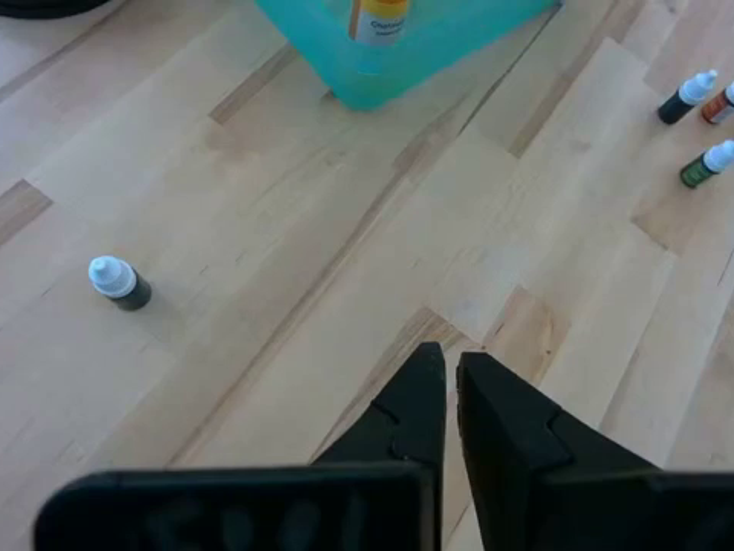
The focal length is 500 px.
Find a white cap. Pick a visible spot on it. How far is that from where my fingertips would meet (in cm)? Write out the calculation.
Where the fingertips would meet: at (456, 367), depth ≈ 11.0 cm
White cap: at (109, 270), depth ≈ 22.6 cm
Ahead = object depth − fingertip depth = 22.6 − 11.0 = 11.6 cm
Right of the fingertips ≈ -14.9 cm
Down from the fingertips ≈ -2.4 cm
Total distance = √(ahead² + right² + down²) = √(11.6² + (-14.9)² + (-2.4)²) = 19.0 cm
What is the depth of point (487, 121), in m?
0.348
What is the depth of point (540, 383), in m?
0.296
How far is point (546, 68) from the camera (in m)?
0.375
